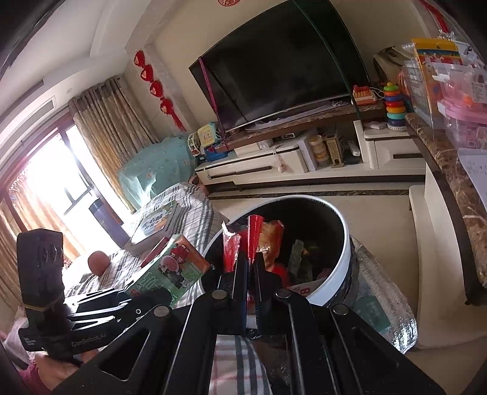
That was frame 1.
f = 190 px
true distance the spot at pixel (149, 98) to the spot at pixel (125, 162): 94.0 cm.
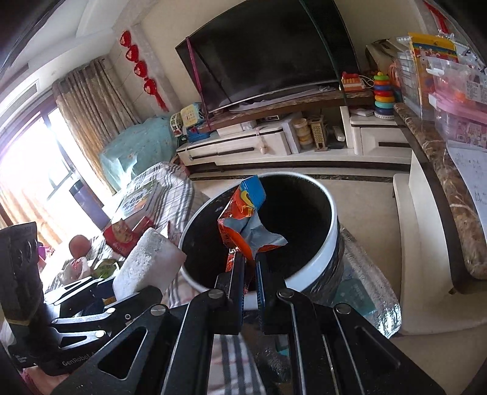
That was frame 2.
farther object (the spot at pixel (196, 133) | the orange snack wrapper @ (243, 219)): The spot at pixel (196, 133).
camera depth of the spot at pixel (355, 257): 42.2 cm.
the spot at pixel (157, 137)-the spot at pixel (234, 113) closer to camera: The spot at pixel (234, 113).
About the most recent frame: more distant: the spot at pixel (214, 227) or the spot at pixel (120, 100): The spot at pixel (120, 100).
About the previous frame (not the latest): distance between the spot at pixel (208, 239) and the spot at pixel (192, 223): 11.0 cm.
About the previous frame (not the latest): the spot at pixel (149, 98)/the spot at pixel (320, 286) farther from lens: The spot at pixel (149, 98).
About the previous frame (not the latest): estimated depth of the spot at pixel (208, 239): 34.3 cm.
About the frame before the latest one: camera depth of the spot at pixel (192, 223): 43.4 cm.
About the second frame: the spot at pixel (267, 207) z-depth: 31.5 cm.
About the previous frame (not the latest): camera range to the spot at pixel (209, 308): 7.0 cm.
